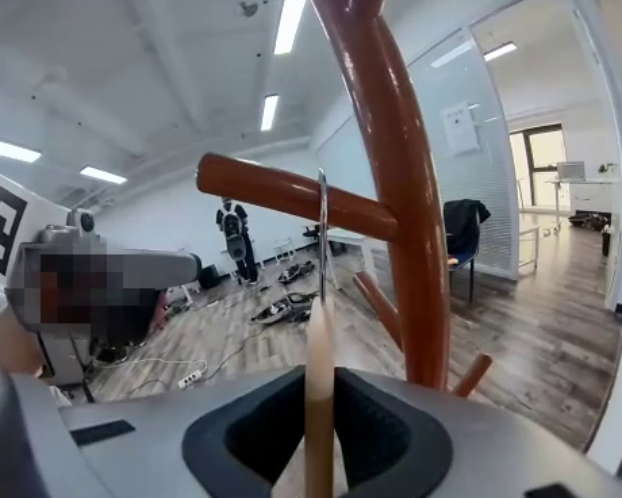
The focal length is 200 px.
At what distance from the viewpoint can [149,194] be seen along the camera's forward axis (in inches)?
162.36

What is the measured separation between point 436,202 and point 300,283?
3.108 meters

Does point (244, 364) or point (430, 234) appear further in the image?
point (244, 364)

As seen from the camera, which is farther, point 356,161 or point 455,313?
point 356,161

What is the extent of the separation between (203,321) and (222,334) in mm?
736

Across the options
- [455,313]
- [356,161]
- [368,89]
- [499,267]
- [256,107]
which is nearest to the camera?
[368,89]

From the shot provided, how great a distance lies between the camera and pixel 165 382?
1.546 m

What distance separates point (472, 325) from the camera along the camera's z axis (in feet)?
3.876

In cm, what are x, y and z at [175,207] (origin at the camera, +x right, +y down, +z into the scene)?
(-316.6, -100.3, 432.1)

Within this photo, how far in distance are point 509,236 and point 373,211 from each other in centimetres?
224.1

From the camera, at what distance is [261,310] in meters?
2.601

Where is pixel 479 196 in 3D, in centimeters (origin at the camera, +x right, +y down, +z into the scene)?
(163.2, -54.6, 162.6)

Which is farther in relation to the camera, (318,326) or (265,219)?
(265,219)

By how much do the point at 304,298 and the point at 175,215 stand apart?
12.718ft

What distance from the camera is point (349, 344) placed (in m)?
1.514

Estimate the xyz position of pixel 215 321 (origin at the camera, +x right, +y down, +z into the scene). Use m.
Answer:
(-1.346, 0.990, 2.621)

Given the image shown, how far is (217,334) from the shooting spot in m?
2.258

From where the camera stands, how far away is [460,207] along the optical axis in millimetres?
1421

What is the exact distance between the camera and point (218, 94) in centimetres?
320.9

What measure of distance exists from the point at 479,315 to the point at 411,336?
172.4 cm

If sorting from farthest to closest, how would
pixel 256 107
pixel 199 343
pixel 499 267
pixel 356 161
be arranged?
1. pixel 256 107
2. pixel 356 161
3. pixel 199 343
4. pixel 499 267

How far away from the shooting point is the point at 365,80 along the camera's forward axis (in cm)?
9.0

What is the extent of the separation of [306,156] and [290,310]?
4.334 metres
